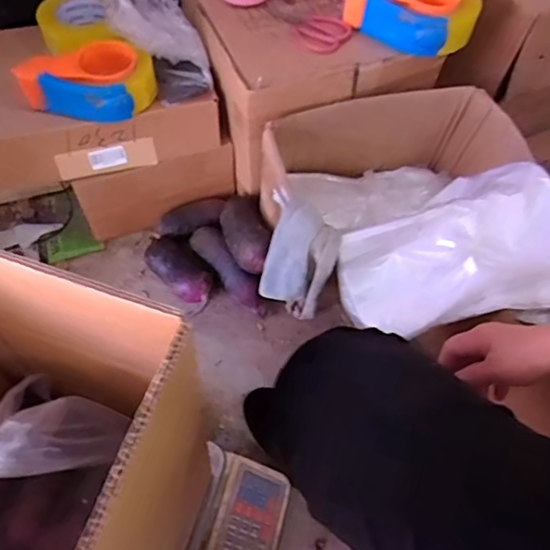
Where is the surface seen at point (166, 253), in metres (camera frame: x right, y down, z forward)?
(-0.168, -0.033, 0.818)

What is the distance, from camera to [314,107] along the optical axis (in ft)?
2.319

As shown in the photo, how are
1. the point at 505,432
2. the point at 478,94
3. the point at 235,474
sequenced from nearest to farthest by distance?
the point at 505,432 < the point at 235,474 < the point at 478,94

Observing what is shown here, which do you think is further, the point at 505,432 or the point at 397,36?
the point at 397,36

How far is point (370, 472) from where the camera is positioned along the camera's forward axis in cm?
40.0

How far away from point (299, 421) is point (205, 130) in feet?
1.663

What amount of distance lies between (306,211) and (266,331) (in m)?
0.256

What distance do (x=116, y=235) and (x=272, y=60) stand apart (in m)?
0.384

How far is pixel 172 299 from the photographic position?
2.777ft

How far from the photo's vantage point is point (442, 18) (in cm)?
66.3

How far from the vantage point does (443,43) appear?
68.8 centimetres

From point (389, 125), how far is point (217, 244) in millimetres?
316

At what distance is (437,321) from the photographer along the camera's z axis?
2.069 ft

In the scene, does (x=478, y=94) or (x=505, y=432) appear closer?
(x=505, y=432)

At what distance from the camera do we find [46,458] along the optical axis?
1.090 ft

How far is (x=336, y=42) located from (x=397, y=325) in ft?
1.276

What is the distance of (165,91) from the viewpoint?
0.742m

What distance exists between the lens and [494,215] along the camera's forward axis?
25.72 inches

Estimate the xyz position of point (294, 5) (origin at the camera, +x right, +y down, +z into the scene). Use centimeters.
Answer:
(2.9, -39.4, 76.1)

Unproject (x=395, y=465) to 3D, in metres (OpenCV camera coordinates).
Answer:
(0.089, 0.141, 0.399)

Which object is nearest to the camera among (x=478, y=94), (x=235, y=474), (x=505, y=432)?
(x=505, y=432)

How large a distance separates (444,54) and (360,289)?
1.142 ft

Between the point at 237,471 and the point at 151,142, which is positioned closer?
the point at 237,471
